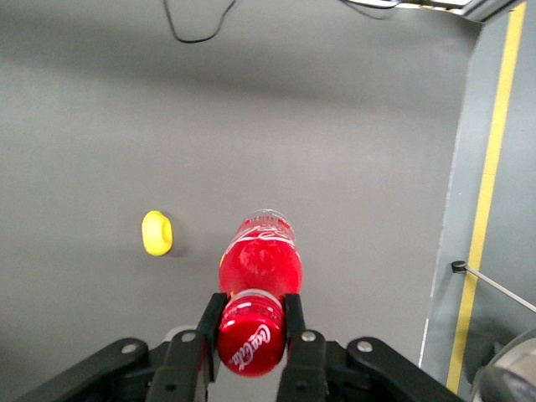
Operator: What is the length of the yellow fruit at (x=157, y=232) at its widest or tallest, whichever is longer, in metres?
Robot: I'd say 0.084 metres.
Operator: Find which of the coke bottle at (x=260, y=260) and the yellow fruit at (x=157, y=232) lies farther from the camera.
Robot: That's the yellow fruit.
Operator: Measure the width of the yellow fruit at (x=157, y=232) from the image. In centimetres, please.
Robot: Approximately 6.0 centimetres.
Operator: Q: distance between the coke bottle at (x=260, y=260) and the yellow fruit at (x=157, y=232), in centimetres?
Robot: Roughly 46.4 centimetres in a straight line.
